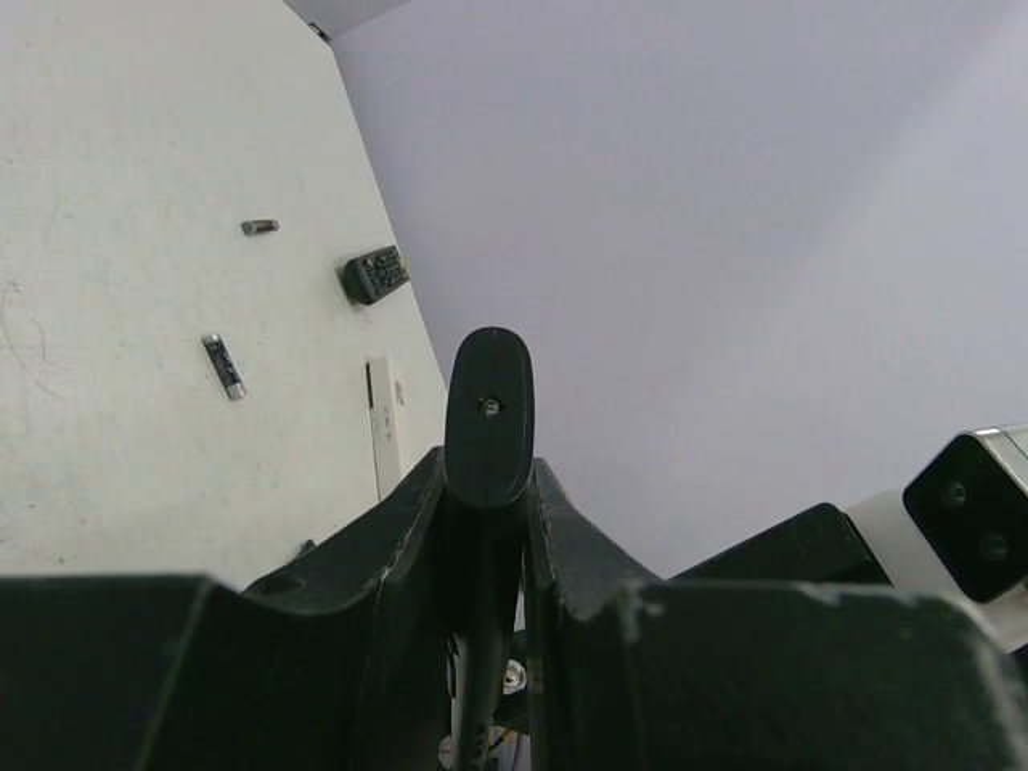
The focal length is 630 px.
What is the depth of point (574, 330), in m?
0.82
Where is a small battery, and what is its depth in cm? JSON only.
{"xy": [227, 370], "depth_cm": 39.0}
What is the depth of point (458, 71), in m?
0.83
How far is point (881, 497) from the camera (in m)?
0.21
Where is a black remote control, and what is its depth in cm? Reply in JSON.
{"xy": [373, 273], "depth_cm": 63.2}
